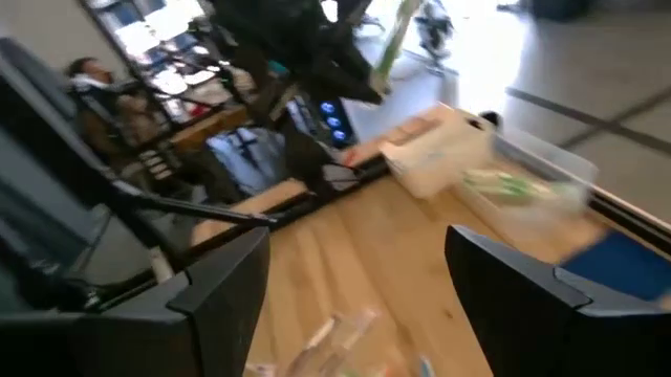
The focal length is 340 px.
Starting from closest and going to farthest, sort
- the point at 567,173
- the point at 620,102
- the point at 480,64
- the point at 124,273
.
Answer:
1. the point at 567,173
2. the point at 620,102
3. the point at 124,273
4. the point at 480,64

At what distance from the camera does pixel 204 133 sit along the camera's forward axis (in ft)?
5.348

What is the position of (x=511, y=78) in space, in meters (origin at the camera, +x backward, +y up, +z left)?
(-2.567, 0.813, -1.344)

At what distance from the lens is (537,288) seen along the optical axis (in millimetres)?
68

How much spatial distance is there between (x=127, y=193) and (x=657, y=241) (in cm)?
83.5

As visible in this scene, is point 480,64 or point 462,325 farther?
point 480,64

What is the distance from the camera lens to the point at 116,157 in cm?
178.7

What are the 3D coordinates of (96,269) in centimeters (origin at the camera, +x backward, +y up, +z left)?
(-261.8, -65.2, 182.7)

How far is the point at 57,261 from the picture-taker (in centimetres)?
268.5

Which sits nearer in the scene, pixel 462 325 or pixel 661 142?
pixel 462 325

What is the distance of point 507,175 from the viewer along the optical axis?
57.3 cm

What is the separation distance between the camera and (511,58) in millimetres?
2802

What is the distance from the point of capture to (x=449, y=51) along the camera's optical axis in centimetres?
325.7

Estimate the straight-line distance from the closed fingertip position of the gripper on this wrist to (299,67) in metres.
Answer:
0.263

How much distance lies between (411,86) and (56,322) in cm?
328.6

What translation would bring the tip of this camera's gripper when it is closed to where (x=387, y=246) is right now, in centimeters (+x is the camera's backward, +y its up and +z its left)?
(-50.6, -9.1, -8.7)

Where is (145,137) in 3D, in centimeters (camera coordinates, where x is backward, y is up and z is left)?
(-172.6, 24.2, 95.4)

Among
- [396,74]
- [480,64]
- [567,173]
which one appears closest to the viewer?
[567,173]

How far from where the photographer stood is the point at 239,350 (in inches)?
3.16

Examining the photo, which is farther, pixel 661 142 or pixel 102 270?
pixel 102 270

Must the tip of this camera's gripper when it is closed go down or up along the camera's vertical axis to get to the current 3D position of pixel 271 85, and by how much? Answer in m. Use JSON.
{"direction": "up", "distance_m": 0.113}

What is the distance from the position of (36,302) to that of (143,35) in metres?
2.663

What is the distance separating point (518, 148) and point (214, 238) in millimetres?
676

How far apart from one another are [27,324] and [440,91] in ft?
9.982

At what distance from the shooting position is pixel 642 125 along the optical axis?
1.714m

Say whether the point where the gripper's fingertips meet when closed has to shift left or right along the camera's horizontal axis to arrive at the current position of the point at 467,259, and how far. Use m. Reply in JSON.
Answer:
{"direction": "right", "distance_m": 0.027}

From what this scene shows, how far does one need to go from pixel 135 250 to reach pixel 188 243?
2.167 metres
